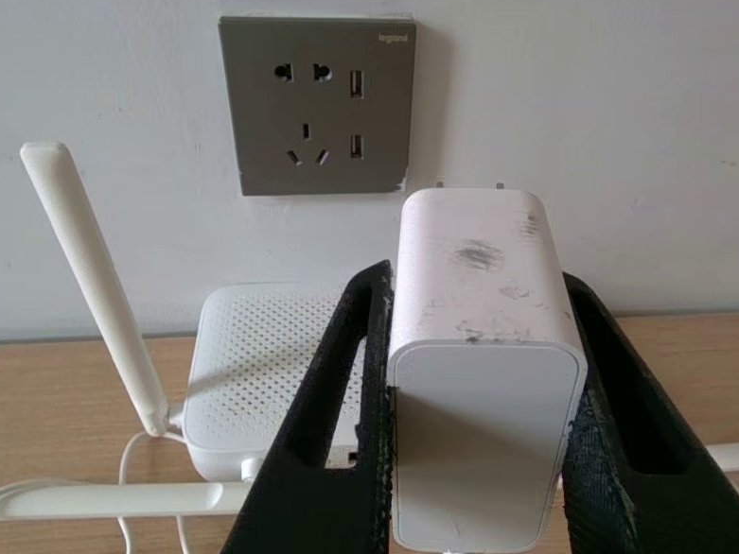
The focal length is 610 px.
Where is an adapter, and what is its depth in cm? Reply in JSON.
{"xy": [482, 379], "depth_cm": 9.3}
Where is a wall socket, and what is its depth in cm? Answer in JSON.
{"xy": [319, 105], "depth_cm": 28.7}
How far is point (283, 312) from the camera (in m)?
0.345
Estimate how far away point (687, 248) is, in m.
0.381
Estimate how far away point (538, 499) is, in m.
0.111
